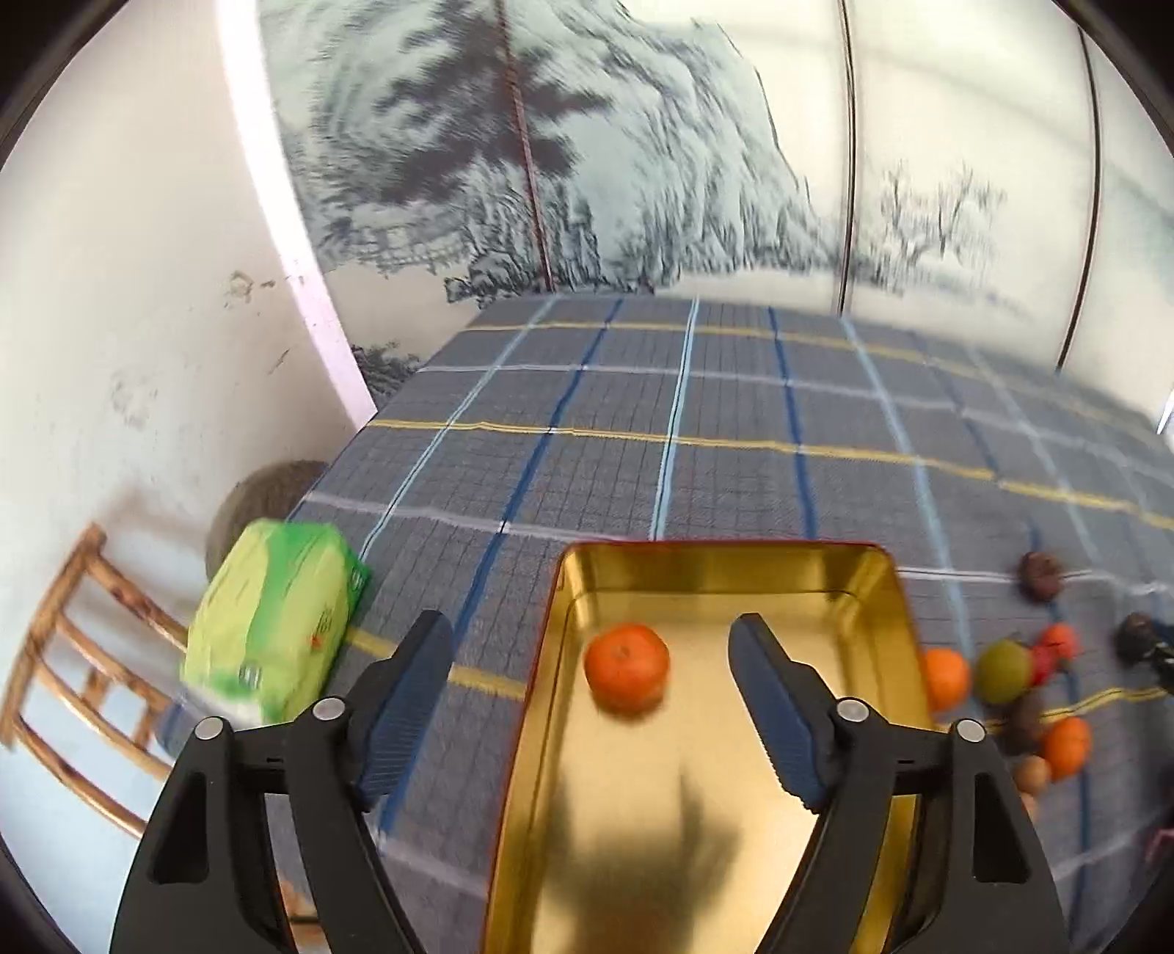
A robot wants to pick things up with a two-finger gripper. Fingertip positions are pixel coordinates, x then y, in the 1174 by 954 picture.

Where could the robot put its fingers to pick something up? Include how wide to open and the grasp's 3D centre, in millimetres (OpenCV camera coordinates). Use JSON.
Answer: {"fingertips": [[627, 740], [628, 619]], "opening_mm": 69, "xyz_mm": [20, 91, 216]}

